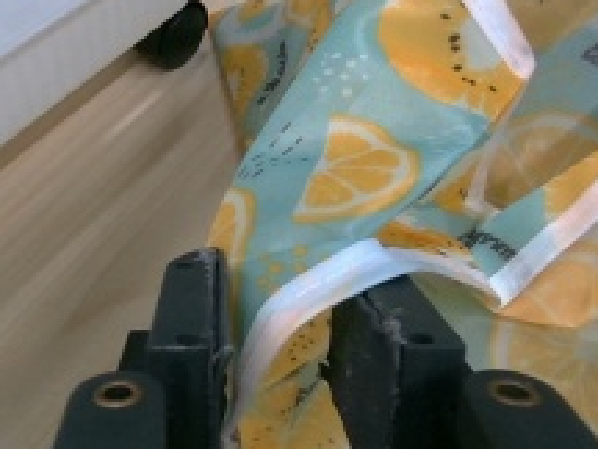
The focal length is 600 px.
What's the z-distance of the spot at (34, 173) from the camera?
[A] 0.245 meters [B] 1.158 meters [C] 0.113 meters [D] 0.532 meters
A
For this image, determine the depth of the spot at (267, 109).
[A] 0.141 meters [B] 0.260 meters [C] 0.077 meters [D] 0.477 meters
B
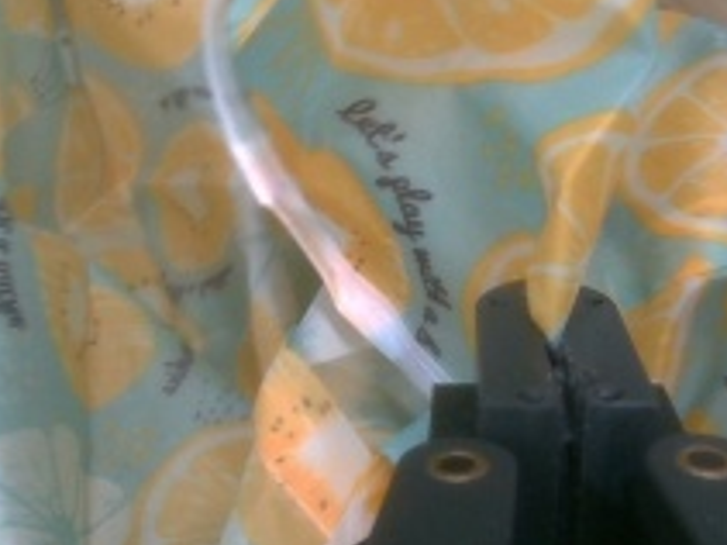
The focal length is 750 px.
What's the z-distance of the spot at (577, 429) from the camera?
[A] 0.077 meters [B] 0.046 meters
A
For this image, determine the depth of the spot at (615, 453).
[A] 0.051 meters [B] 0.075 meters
B
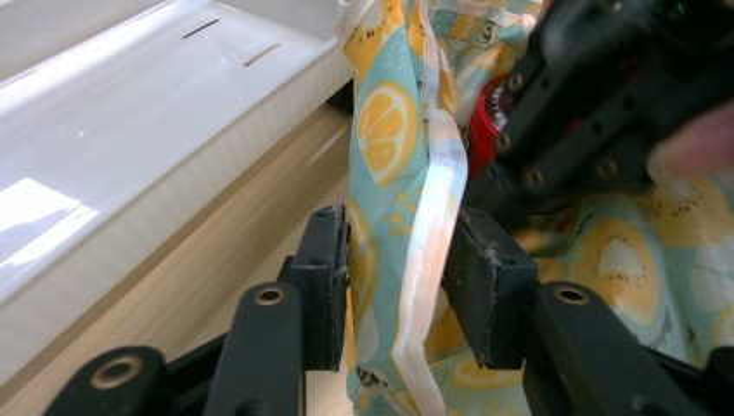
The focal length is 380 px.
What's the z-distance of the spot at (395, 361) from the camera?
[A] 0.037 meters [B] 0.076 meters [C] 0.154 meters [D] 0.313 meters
B
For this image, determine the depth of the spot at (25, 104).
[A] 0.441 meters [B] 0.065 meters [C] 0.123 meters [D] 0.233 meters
D
